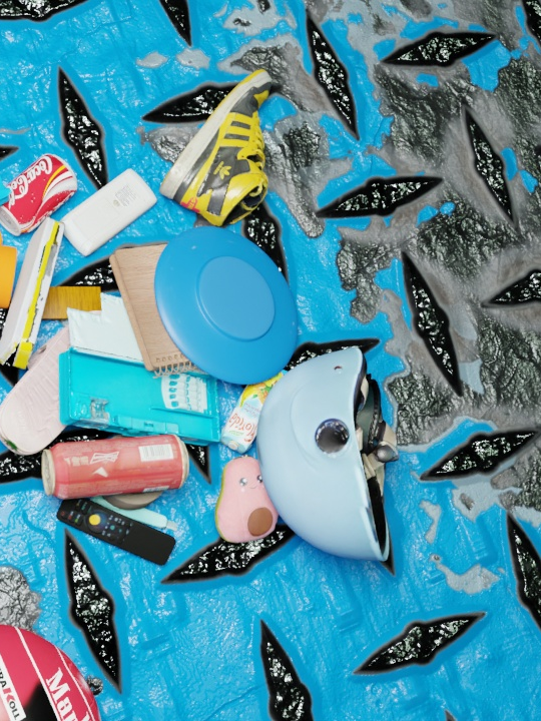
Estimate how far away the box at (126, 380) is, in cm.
115.5
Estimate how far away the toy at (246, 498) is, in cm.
118.0
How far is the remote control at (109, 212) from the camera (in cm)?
123.0
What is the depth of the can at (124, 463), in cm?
109.7
